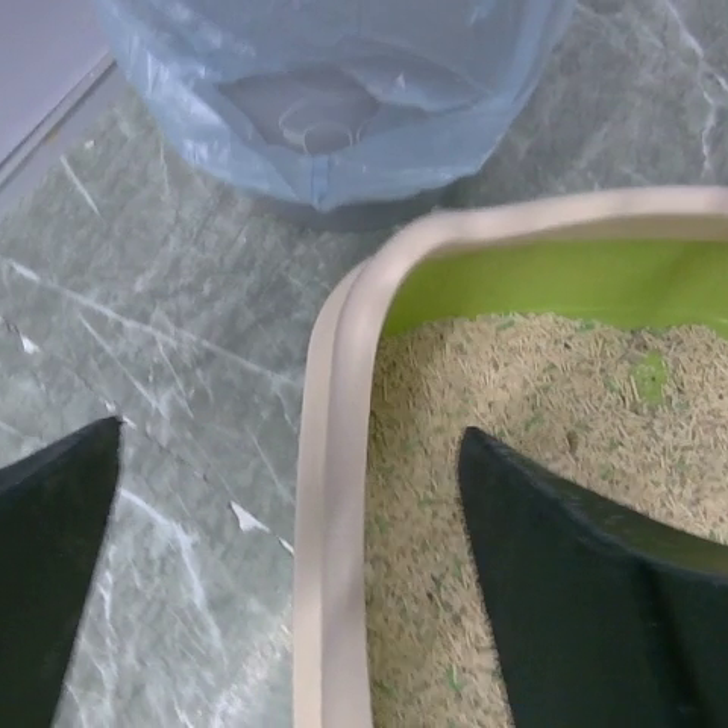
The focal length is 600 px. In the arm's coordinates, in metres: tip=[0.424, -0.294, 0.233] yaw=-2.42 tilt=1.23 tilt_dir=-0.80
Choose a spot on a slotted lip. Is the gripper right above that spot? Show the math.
Slotted lip: pixel (331, 666)
Spot straight below the gripper: (325, 486)
Gap right in the picture ≈ 0.002 m
Gap up in the picture ≈ -0.062 m
Picture right, in the arm's axes = (cos(yaw), sin(yaw)) = (cos(-2.42), sin(-2.42)) = (-0.751, -0.661)
Picture up, in the arm's axes = (-sin(yaw), cos(yaw)) = (0.661, -0.751)
Move = gap right · picture right + gap up · picture up = 0.002 · (-0.751, -0.661) + (-0.062) · (0.661, -0.751) = (-0.042, 0.045) m
New position = tip + move = (0.424, -0.294) + (-0.042, 0.045) = (0.382, -0.249) m
Length of the move = √((-0.042)² + 0.045²) = 0.062 m
Lined up (within 0.02 m)? 0.062 ≥ 0.02, so no
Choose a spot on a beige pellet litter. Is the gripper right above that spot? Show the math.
Beige pellet litter: pixel (654, 417)
Spot straight below the gripper: (325, 486)
Gap right in the picture ≈ 0.174 m
Gap up in the picture ≈ 0.057 m
Picture right, in the arm's axes = (cos(yaw), sin(yaw)) = (cos(-2.42), sin(-2.42)) = (-0.751, -0.661)
Picture up, in the arm's axes = (-sin(yaw), cos(yaw)) = (0.661, -0.751)
Move = gap right · picture right + gap up · picture up = 0.174 · (-0.751, -0.661) + 0.057 · (0.661, -0.751) = (-0.093, -0.158) m
New position = tip + move = (0.424, -0.294) + (-0.093, -0.158) = (0.331, -0.452) m
Length of the move = √((-0.093)² + (-0.158)²) = 0.183 m
Lined up (within 0.02 m)? 0.183 ≥ 0.02, so no
